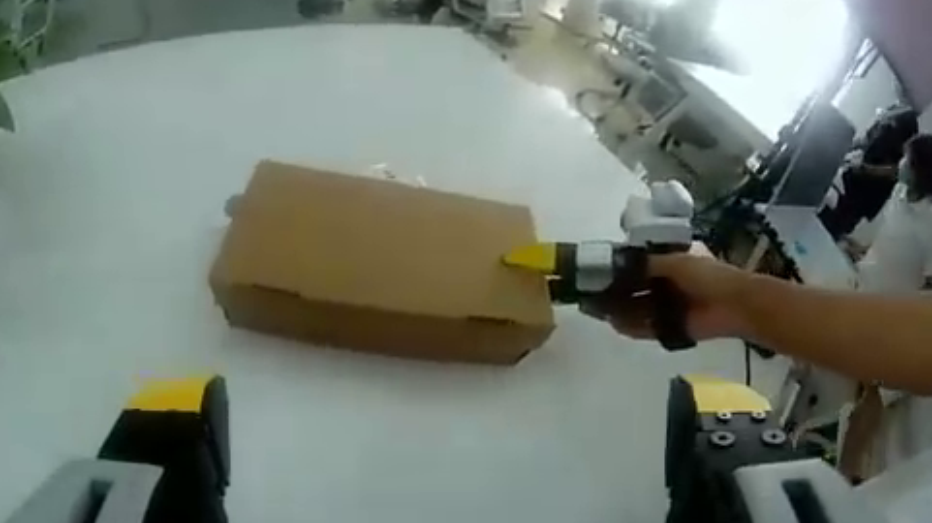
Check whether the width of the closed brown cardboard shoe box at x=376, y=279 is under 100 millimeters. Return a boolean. false
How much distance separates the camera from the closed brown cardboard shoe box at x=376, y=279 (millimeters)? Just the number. 335
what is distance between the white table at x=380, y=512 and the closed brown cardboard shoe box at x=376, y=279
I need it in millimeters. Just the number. 203
